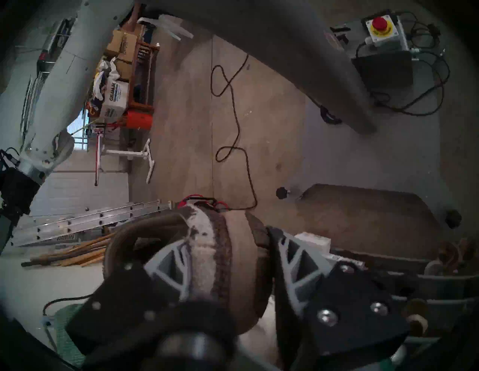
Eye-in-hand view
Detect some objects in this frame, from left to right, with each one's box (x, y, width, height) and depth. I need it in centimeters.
1. wooden stick: [61, 248, 45, 18], 115.4 cm
2. white box: [99, 77, 30, 46], 224.7 cm
3. white metal stand: [102, 138, 53, 46], 266.0 cm
4. brown cardboard box: [104, 30, 20, 28], 207.6 cm
5. brown cardboard box: [114, 59, 18, 22], 228.8 cm
6. brown cardboard box: [118, 32, 19, 31], 222.9 cm
7. white box: [366, 15, 34, 32], 35.1 cm
8. black cable: [376, 51, 74, 65], 54.7 cm

